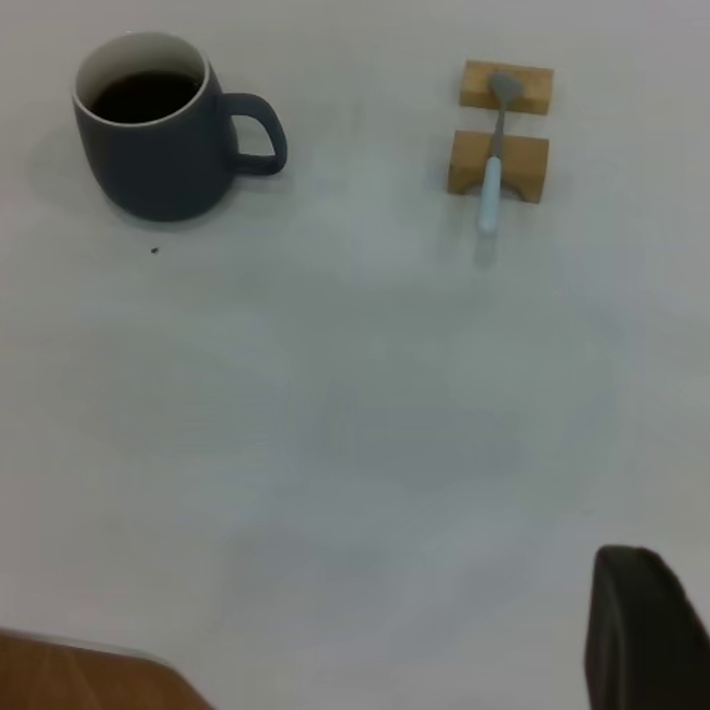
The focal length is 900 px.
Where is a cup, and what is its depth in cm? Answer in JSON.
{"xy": [157, 156], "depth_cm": 53.3}
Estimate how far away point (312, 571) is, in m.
0.480
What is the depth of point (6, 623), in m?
0.471
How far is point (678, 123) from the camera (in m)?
0.630
